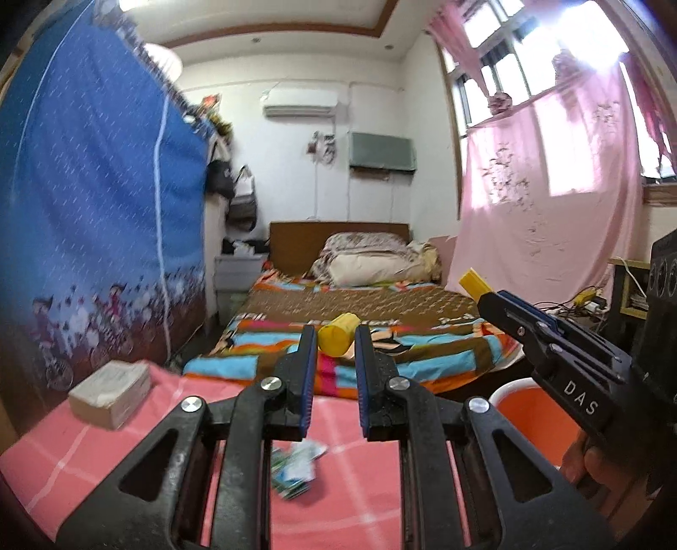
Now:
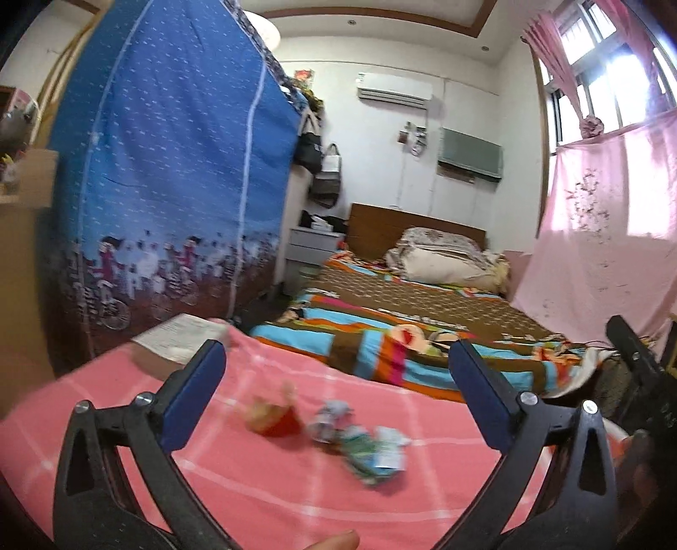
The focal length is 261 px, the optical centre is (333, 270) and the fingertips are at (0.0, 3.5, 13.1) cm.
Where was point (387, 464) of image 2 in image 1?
[295, 476]
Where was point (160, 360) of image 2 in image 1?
[91, 408]
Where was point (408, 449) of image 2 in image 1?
[326, 457]
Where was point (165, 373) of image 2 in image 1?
[98, 420]
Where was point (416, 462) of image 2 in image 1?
[336, 469]
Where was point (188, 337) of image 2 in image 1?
[113, 383]
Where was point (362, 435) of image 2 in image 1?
[277, 450]
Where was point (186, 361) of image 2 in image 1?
[112, 406]
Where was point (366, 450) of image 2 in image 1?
[277, 464]
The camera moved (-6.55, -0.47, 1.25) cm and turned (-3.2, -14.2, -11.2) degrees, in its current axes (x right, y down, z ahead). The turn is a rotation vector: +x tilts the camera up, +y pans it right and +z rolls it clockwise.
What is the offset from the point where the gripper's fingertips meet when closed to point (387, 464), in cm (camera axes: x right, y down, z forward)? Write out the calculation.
Match in image 1: (295, 476)
Lens distortion: too large to triangulate
Depth ≈ 17.0 cm
Right of the camera ≈ 4.5 cm
Down from the camera ≈ 16.3 cm
Offset = (right, down, depth) - fingertips = (4.5, 16.3, 17.0) - (0.0, 3.5, 13.1) = (4.5, 12.8, 3.9) cm
Between the fingers? no
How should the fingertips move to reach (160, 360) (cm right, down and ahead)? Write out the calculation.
Match in image 1: (91, 408)
Lens distortion: too large to triangulate
Depth ≈ 24.2 cm
Right of the camera ≈ -20.2 cm
Down from the camera ≈ 10.5 cm
Offset = (right, down, depth) - fingertips = (-20.2, 10.5, 24.2) - (0.0, 3.5, 13.1) = (-20.2, 7.0, 11.1) cm
Between the fingers? no
